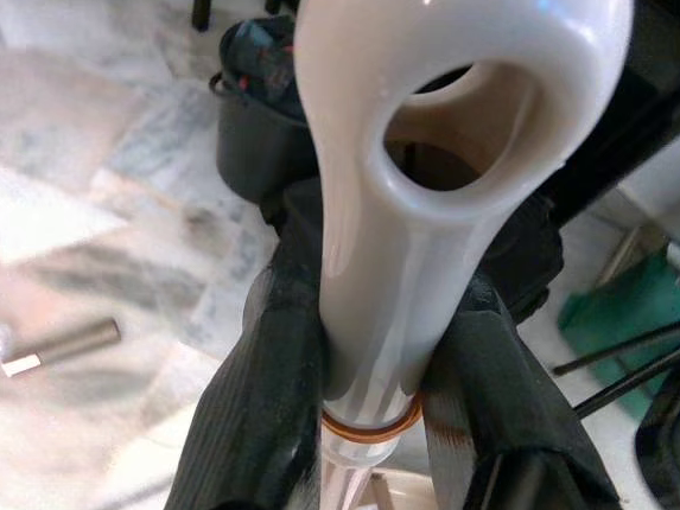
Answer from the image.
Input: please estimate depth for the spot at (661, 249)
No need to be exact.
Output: around 106 centimeters
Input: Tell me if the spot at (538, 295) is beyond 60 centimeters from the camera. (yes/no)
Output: yes
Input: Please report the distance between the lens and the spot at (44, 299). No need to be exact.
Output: around 78 centimeters
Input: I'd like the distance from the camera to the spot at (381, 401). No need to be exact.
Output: around 9 centimeters
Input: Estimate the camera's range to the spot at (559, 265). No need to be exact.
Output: around 88 centimeters
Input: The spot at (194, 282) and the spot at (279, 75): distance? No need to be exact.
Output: around 40 centimeters
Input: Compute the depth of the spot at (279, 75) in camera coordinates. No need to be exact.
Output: around 83 centimeters
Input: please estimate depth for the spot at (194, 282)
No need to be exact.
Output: around 88 centimeters
